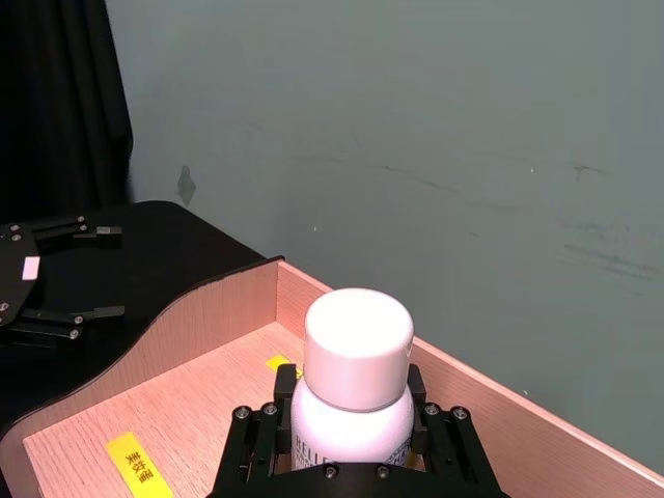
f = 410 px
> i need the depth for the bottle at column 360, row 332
Maybe 120 millimeters.
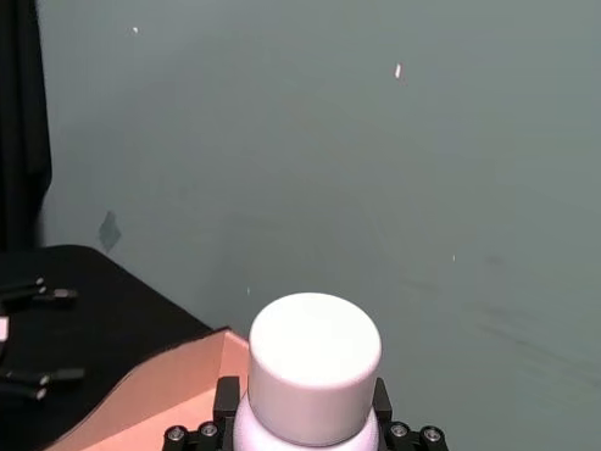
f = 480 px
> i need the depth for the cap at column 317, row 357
Maybe 117 millimeters.
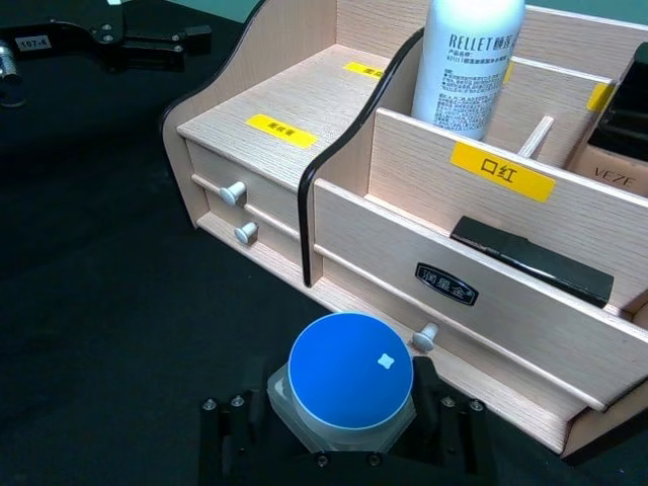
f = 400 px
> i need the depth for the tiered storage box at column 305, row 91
Maybe 283 millimeters.
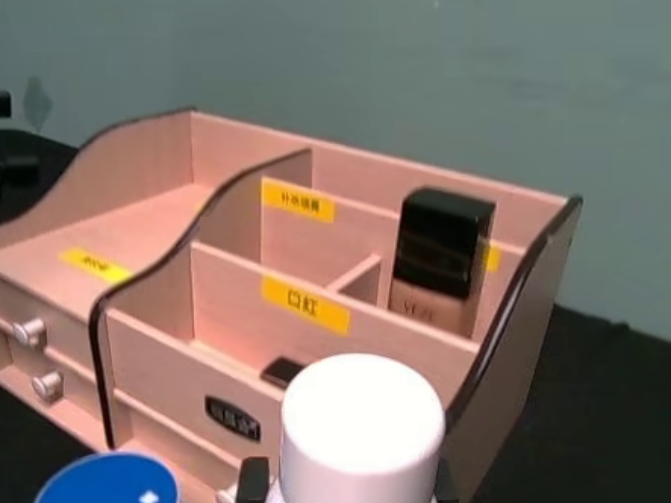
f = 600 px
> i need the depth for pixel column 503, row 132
Maybe 487 millimeters.
